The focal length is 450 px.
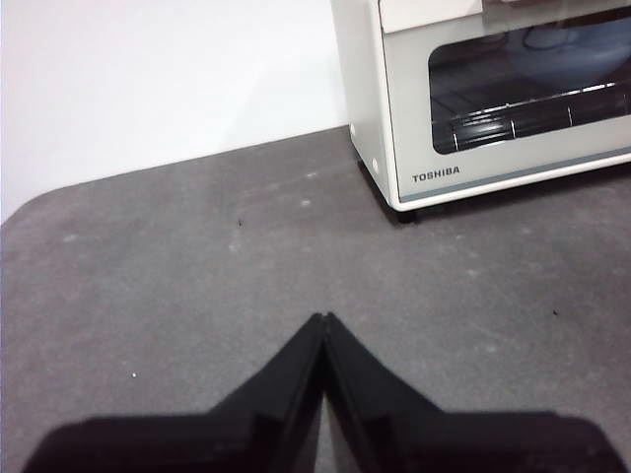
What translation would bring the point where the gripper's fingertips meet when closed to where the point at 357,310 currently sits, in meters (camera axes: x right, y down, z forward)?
(0.025, 0.025, 0.209)

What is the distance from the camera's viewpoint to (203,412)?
0.899ft

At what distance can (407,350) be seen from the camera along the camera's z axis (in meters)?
0.290

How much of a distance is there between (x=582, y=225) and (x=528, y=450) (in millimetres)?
377

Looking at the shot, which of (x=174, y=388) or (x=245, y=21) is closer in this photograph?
(x=174, y=388)

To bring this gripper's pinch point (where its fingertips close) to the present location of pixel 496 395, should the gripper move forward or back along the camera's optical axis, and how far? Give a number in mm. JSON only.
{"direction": "forward", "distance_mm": 127}

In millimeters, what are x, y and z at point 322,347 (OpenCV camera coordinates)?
(0, 27, 108)

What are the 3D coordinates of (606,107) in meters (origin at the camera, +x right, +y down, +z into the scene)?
(0.238, -0.109, 0.378)

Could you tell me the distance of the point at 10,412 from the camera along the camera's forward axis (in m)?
0.304

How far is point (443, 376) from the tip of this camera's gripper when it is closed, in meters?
0.169

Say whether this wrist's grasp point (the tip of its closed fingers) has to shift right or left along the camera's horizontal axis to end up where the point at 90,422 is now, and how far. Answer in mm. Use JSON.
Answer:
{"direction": "left", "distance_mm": 31}

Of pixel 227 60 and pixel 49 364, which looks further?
pixel 227 60

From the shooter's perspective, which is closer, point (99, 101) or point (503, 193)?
point (503, 193)

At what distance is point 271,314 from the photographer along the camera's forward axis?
13.63 inches

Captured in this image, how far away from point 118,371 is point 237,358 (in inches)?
3.41

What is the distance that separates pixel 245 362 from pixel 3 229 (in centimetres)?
47.8

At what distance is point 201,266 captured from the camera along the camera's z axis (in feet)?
1.397

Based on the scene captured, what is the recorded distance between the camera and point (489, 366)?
10.54 inches

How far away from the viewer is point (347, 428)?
8.7 cm

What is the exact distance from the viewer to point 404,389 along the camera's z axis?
0.284 ft

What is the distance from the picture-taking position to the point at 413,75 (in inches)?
13.46

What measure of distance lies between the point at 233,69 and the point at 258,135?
103mm

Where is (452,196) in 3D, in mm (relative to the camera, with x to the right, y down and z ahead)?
(114, -36, 396)

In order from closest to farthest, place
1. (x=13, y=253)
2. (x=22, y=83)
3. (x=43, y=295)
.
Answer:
(x=43, y=295), (x=13, y=253), (x=22, y=83)

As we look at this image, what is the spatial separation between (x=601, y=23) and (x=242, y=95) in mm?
475

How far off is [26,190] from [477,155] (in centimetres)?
66.7

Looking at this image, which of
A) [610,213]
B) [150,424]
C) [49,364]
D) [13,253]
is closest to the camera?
[150,424]
